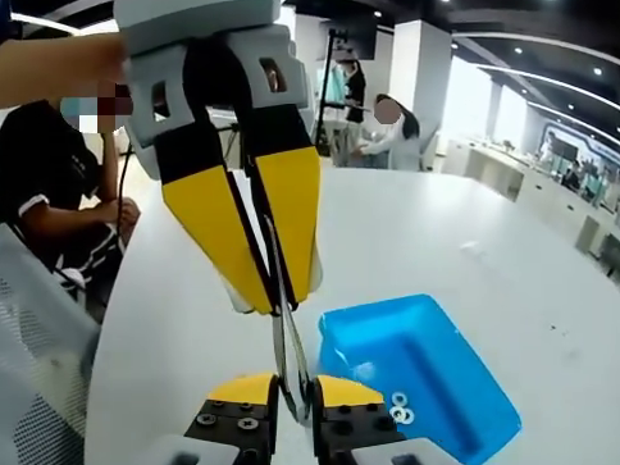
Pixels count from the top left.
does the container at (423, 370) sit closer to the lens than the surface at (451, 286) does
Yes
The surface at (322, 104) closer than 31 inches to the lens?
No
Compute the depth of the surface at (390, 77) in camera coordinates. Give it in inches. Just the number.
150.0
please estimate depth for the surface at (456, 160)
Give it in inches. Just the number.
110.1
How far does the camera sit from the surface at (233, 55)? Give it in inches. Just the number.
3.9
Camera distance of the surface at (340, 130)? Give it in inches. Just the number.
89.4
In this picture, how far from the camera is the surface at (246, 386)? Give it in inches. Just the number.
3.3
